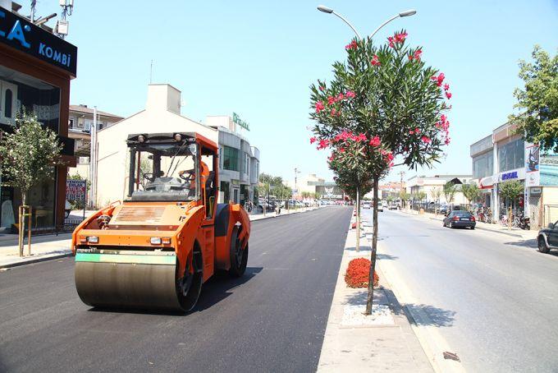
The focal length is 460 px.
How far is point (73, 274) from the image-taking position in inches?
452

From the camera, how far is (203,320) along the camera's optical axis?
7277mm

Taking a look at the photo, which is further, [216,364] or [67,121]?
[67,121]

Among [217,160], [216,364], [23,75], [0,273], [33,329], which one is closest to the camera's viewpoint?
[216,364]

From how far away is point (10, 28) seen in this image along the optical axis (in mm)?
18938

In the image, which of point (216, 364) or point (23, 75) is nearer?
point (216, 364)

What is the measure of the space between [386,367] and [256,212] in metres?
58.2

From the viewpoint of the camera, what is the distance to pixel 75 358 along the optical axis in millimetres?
5359

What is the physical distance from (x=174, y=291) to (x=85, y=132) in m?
60.6

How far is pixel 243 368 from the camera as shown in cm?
517

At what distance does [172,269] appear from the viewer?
22.6 ft

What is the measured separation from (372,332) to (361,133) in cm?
286

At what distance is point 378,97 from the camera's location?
6633 millimetres

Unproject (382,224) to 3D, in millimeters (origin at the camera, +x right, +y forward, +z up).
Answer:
(8928, 39219, -3282)

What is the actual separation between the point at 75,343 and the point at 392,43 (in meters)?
5.98

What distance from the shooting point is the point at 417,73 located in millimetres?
6426

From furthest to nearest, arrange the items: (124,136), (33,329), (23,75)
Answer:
(124,136) → (23,75) → (33,329)

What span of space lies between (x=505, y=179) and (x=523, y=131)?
21.7 metres

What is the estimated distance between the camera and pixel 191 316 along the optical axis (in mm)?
7469

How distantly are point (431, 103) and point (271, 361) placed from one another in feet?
13.4

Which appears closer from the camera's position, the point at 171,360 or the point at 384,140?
the point at 171,360

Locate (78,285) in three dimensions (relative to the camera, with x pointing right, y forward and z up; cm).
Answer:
(-320, 727, -158)

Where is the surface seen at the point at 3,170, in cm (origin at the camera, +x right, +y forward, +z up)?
(-899, 1488, 52)
